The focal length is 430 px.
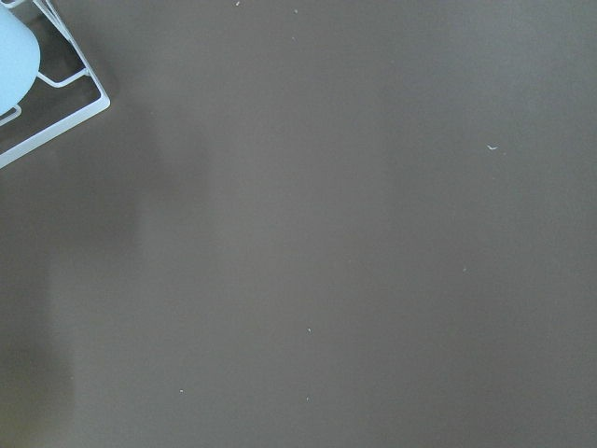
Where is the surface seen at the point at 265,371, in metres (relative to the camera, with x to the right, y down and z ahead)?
(-0.024, 0.103, 0.309)

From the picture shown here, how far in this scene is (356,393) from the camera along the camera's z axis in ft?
1.016

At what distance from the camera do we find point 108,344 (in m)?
0.306

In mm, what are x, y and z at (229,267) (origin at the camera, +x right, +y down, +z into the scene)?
(-50, 30, 317)

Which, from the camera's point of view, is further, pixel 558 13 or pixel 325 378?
pixel 558 13

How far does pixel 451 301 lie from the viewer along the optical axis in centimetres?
32.1

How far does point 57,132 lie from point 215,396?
225 mm

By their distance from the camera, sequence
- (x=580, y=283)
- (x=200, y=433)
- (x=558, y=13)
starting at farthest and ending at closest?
(x=558, y=13)
(x=580, y=283)
(x=200, y=433)

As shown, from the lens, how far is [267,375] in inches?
12.14

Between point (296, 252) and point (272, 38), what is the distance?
0.169 meters

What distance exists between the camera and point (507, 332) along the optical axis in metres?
0.320

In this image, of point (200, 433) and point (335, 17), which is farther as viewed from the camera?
point (335, 17)

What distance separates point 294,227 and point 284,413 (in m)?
0.132

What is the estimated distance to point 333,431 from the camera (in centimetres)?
30.6

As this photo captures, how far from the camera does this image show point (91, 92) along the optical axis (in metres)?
0.325

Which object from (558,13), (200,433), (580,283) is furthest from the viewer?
(558,13)

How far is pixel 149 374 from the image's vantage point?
305 mm

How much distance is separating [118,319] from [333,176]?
0.187 m

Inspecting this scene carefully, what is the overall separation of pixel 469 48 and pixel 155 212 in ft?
0.911

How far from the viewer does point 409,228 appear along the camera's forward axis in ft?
1.071

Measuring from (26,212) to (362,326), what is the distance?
25.8cm

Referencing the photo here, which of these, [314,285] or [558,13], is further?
[558,13]

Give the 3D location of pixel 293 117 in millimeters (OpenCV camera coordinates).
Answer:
(-4, -84, 333)
